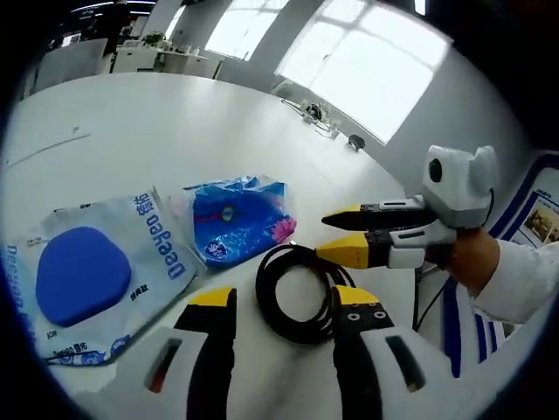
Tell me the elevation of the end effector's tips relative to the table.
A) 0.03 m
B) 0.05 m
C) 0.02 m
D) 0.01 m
B
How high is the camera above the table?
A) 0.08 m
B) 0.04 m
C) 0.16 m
C
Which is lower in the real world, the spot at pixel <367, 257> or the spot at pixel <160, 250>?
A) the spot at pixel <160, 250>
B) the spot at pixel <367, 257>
A
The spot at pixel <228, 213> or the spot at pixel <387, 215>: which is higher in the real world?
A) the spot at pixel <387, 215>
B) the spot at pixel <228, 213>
A
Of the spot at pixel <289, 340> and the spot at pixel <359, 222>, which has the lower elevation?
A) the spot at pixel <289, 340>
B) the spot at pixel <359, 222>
A
